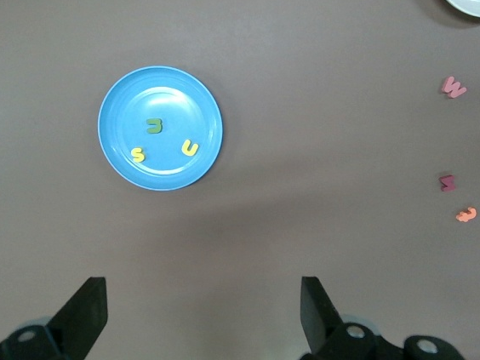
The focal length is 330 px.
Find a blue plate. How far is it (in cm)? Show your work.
Pixel: (159, 117)
Edges: (160, 66), (160, 190)
Span in the image = 190 - 66 = 124 px
Physical span ≈ 19.7 cm
Depth = focal length * physical span / span in the image = 330 * 19.7 / 124 = 52.4 cm
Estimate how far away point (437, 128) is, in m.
0.54
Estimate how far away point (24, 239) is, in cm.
58.5
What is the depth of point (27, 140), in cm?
55.2
